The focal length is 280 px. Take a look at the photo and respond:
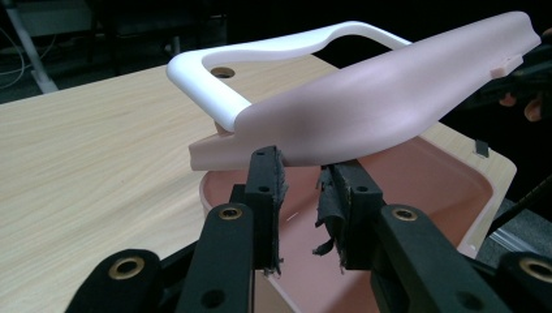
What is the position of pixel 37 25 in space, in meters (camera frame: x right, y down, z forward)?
(-1.149, -0.630, 1.350)

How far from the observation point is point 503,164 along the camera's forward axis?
0.487m

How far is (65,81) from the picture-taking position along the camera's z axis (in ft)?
5.078

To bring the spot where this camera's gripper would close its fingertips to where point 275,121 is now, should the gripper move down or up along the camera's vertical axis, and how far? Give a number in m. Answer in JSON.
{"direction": "up", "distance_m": 0.022}

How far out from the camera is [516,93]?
0.768 ft

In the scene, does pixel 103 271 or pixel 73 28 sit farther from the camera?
pixel 73 28

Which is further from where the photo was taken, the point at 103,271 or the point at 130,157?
the point at 130,157

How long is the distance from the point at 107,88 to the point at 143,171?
0.732 ft

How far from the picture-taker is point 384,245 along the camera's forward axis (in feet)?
0.225

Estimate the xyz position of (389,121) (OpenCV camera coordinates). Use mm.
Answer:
(36, -11, 90)

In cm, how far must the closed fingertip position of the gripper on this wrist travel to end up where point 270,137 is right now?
2.2

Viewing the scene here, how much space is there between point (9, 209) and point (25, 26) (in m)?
1.515

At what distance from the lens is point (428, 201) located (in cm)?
30.0

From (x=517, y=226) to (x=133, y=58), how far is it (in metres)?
2.259

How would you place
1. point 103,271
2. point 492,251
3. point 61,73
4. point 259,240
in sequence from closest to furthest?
point 103,271
point 259,240
point 492,251
point 61,73

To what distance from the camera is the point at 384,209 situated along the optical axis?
0.074 metres

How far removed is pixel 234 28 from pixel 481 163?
50.78 inches

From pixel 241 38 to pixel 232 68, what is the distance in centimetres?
94.4

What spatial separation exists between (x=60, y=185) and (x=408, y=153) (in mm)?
398

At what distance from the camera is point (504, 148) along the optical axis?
1.001 meters

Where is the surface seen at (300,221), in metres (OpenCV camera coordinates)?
(0.029, 0.078, 0.344)

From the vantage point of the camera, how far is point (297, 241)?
32.3cm

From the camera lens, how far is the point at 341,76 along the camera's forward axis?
90 millimetres

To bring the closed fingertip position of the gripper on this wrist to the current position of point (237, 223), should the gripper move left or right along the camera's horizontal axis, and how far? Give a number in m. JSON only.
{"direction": "left", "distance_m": 0.019}

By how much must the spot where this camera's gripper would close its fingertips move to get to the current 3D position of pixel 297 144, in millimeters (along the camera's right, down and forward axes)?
(-1, -12, -7)

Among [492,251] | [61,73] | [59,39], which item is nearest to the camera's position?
[492,251]

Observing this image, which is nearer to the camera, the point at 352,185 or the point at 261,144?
the point at 352,185
